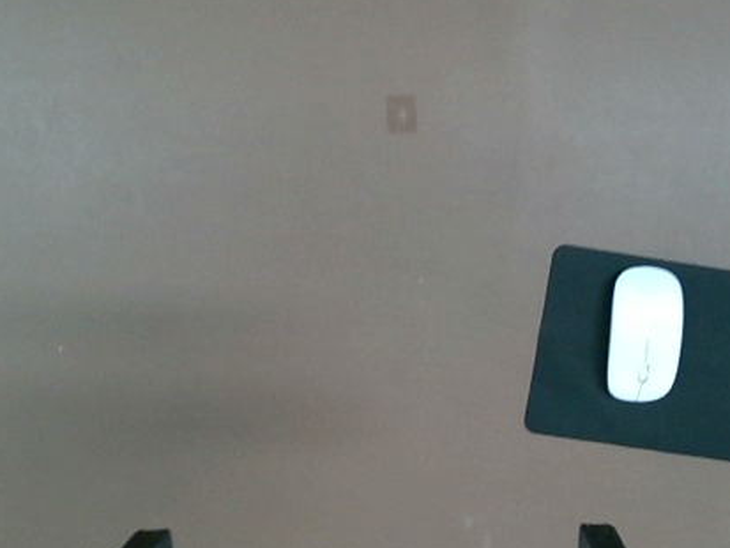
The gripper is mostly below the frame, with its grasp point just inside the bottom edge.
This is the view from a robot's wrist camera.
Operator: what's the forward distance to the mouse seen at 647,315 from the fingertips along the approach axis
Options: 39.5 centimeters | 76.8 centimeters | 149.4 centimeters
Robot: 39.5 centimeters
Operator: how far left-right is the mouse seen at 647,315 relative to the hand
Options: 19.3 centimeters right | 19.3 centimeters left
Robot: 19.3 centimeters right
